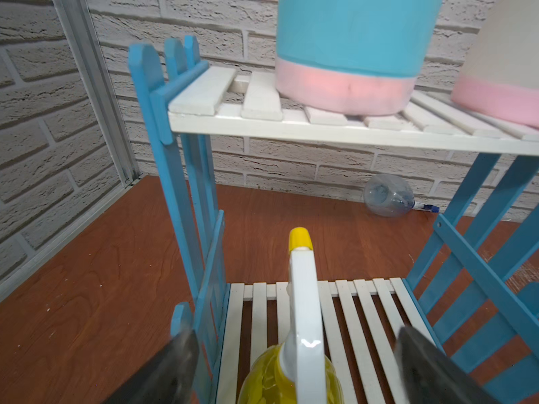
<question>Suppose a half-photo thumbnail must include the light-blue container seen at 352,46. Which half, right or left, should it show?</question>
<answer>right</answer>
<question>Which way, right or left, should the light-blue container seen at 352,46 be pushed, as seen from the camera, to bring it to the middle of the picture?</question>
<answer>left</answer>
